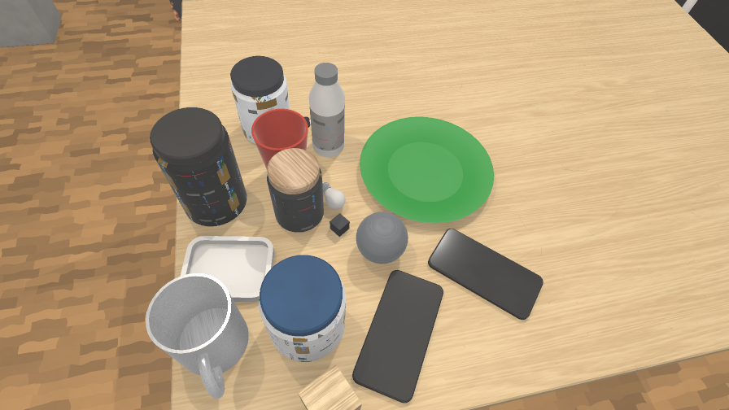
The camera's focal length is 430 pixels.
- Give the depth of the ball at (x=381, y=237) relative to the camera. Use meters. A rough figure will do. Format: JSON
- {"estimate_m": 0.52}
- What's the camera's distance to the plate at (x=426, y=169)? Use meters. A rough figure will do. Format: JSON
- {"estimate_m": 0.65}
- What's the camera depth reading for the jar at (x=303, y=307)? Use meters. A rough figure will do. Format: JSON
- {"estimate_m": 0.42}
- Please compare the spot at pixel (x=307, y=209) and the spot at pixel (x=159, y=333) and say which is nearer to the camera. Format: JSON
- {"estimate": "spot at pixel (x=159, y=333)"}
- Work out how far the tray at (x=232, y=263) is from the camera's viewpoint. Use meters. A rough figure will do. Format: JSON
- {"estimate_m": 0.55}
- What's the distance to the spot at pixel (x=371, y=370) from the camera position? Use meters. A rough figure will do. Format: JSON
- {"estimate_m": 0.48}
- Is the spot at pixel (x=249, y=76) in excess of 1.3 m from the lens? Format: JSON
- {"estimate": false}
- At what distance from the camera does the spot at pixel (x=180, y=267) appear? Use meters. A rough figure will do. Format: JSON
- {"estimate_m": 0.55}
